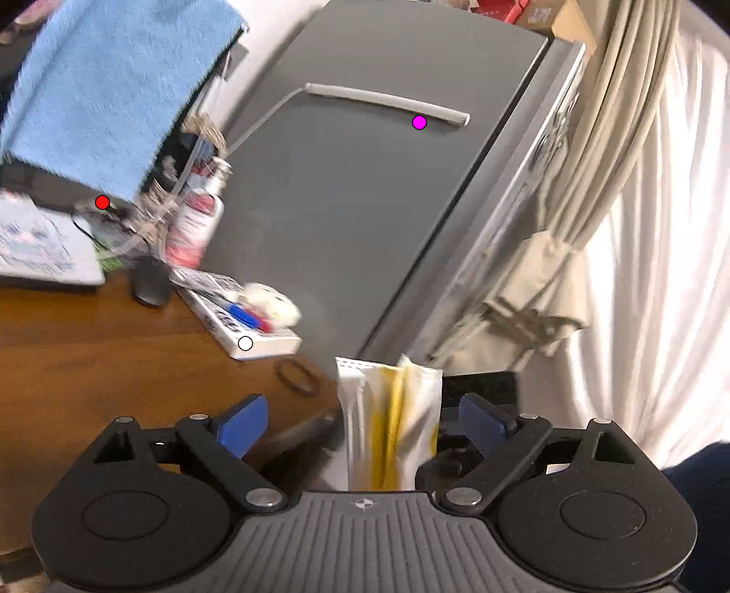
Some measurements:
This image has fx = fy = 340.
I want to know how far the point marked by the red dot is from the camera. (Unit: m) 0.405 m
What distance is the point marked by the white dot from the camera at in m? 0.384 m
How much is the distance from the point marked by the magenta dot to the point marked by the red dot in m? 0.514 m
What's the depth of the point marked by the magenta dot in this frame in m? 0.434 m
